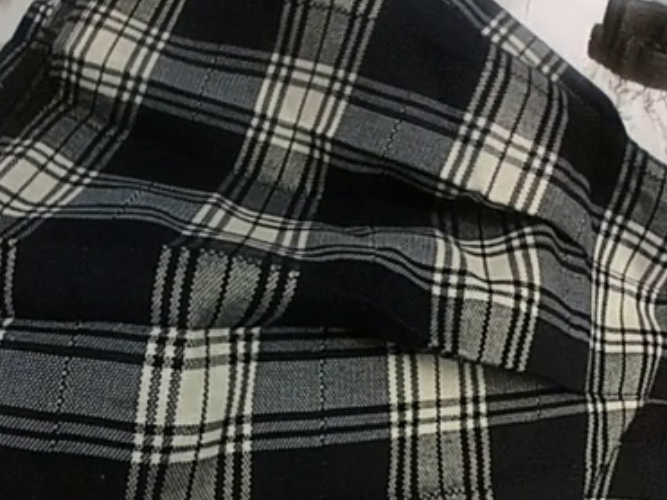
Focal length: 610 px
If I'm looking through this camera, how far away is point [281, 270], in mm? Looks like 195 millimeters.
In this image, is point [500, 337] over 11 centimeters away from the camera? yes
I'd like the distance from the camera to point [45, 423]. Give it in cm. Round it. I'd say 17 centimeters.
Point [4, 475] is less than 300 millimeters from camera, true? yes
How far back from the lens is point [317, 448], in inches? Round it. That's 7 inches.
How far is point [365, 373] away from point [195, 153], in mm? roughly 104 millimeters
